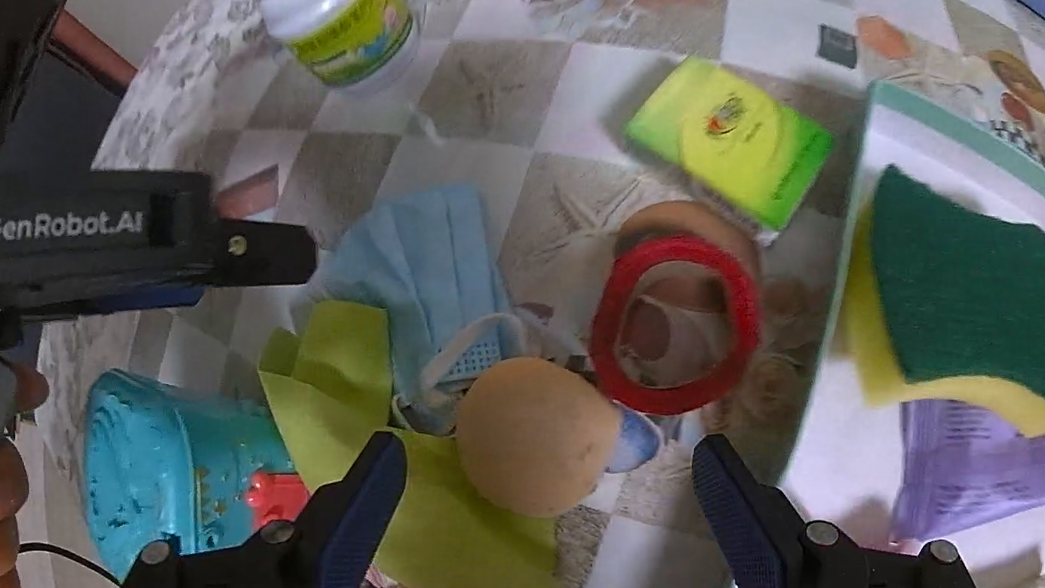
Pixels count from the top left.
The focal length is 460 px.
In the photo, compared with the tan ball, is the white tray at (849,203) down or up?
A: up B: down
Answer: A
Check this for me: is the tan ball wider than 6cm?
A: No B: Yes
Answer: A
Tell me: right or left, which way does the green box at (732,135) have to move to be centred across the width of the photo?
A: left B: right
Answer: A
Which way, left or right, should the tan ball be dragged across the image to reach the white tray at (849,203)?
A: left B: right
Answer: B
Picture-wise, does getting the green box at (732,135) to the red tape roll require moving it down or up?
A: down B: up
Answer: A
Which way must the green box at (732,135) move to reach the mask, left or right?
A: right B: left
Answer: B
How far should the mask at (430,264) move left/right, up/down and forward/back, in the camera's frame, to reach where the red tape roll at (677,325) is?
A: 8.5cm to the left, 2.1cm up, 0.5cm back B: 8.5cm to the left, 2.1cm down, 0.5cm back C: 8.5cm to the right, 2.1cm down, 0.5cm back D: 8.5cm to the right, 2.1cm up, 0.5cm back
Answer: C
